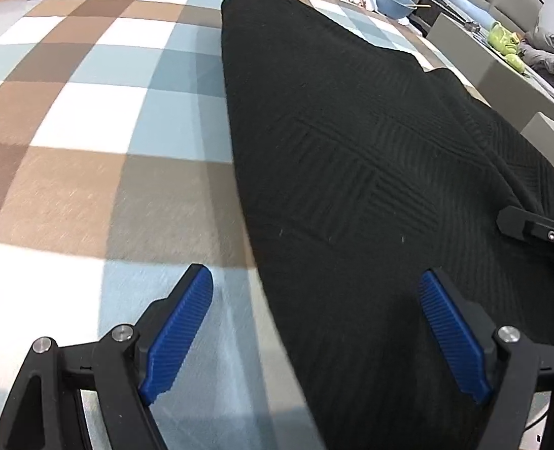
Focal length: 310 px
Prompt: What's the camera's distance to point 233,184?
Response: About 19.0 cm from the camera.

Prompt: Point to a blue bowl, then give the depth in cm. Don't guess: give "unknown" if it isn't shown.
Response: 396,2, 90.7 cm

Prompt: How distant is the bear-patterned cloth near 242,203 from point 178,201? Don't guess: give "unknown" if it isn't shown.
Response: unknown

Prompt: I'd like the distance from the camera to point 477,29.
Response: Approximately 85.1 cm.

